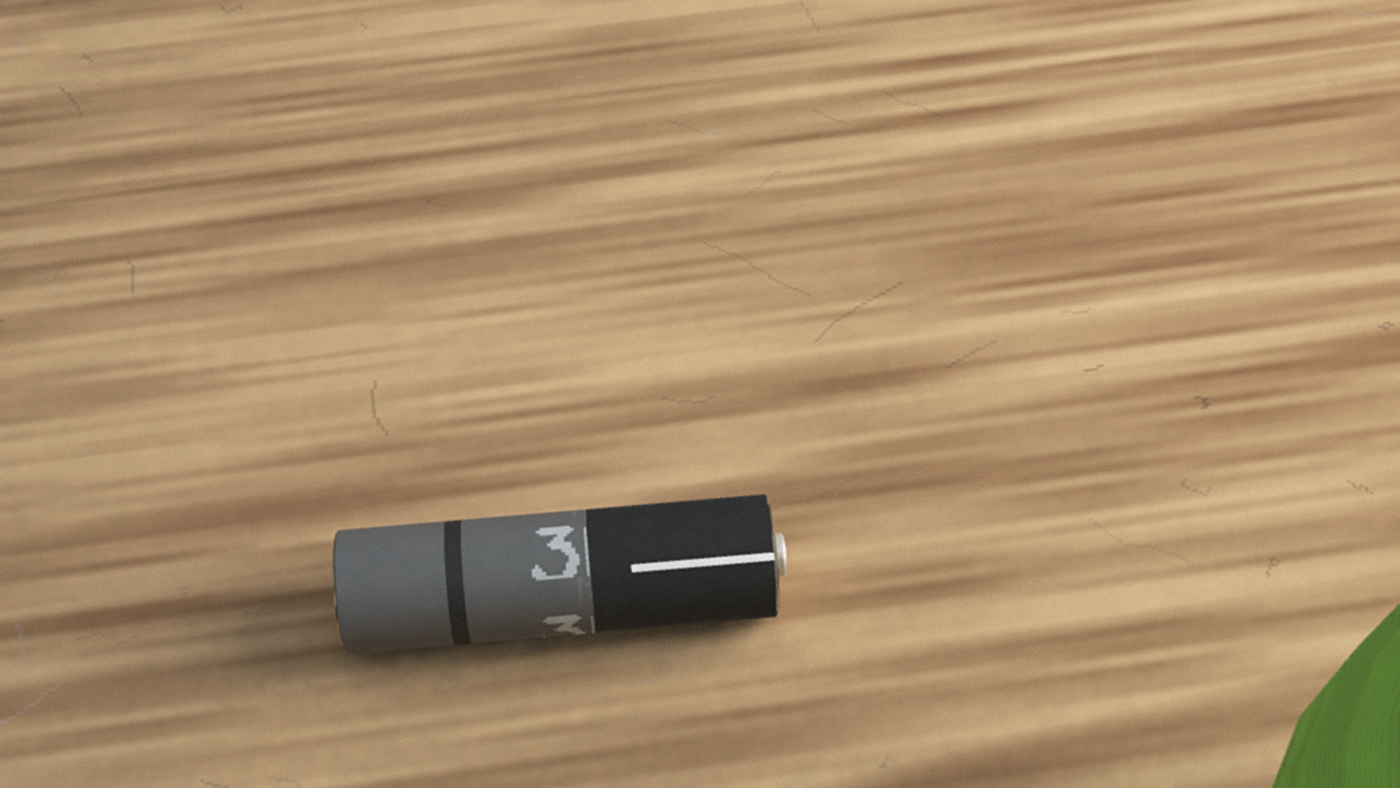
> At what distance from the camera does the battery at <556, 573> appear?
Approximately 27.3 centimetres
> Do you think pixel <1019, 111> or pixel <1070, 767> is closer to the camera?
Pixel <1070, 767>
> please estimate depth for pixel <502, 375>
Approximately 30.9 centimetres
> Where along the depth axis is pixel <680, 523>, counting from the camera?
Approximately 27.5 centimetres
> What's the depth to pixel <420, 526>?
Approximately 27.7 centimetres
